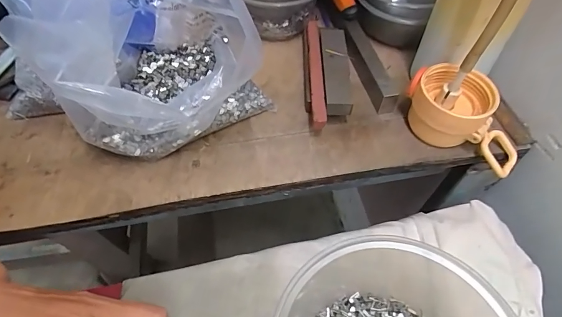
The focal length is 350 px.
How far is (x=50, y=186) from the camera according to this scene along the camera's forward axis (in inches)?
11.55

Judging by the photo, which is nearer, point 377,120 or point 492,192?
point 377,120

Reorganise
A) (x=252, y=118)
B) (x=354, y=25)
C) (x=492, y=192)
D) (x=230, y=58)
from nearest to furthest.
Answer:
(x=230, y=58) < (x=252, y=118) < (x=354, y=25) < (x=492, y=192)

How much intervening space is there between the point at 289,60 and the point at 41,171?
10.30 inches

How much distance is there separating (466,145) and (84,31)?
0.341m

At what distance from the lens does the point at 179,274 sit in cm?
28.6

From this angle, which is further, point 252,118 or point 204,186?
point 252,118

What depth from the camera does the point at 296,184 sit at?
0.991 ft

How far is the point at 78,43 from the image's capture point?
282 millimetres

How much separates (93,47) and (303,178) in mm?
202

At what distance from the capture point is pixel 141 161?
0.309m

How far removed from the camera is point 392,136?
0.330 meters

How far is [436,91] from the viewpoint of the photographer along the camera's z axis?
32.1 centimetres

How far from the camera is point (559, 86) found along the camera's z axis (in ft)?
1.071

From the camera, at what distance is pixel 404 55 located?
15.62 inches

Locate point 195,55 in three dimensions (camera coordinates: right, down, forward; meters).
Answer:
(-0.085, -0.102, 0.348)

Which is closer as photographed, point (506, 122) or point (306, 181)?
point (306, 181)

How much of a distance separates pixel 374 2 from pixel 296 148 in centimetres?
18.1

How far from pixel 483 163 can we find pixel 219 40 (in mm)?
276

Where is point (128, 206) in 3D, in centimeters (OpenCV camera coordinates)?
(-12.4, 3.9, 28.3)

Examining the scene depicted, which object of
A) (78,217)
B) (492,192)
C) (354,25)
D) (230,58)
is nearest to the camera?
(78,217)

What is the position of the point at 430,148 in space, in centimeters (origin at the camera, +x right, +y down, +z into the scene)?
(13.7, -0.9, 31.9)

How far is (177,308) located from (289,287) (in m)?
0.108
